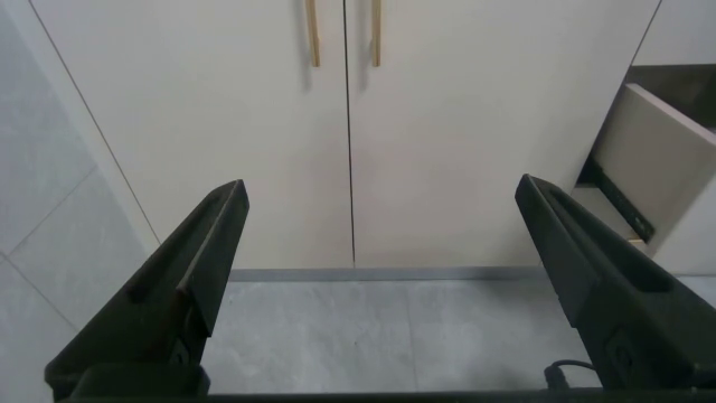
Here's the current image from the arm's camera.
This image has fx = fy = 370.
How far away does the spot at <237, 366> sit from the point where this was shot?
74.4 centimetres
Which is closer: the spot at <377, 302>, the spot at <354, 162>?
the spot at <354, 162>
How far would I have to move to get from the spot at <46, 111> to the closed cupboard doors at <448, 112> in a straight line?
60.1 centimetres
Which of these two is further from the camera: the spot at <469, 344>, the closed cupboard doors at <448, 112>?
the spot at <469, 344>
In the actual world, the spot at <237, 366> is how far from the spot at <377, 302>?
33.2 centimetres
Where along the depth axis is the spot at <179, 25>, counting from the camera?
48.0 centimetres
Say the depth of the spot at <46, 111>.
52.2 centimetres
